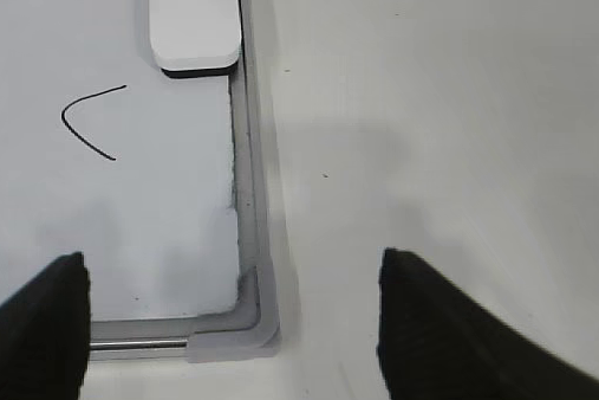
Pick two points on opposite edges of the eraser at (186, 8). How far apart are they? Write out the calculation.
Physical size: about 6.1 cm
Opposite edges: (148, 12), (237, 4)
Apparent size = sqrt((237 - 148)^2 + (12 - 4)^2) = 89 px
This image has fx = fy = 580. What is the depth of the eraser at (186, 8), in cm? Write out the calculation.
Depth = focal length * physical size / apparent size = 580 * 6.1 / 89 = 39.8 cm
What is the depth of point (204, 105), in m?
0.387
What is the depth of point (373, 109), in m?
0.401
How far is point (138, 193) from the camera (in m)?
0.347
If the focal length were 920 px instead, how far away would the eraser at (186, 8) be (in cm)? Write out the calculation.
Depth = focal length * physical size / apparent size = 920 * 6.1 / 89 = 63.1 cm
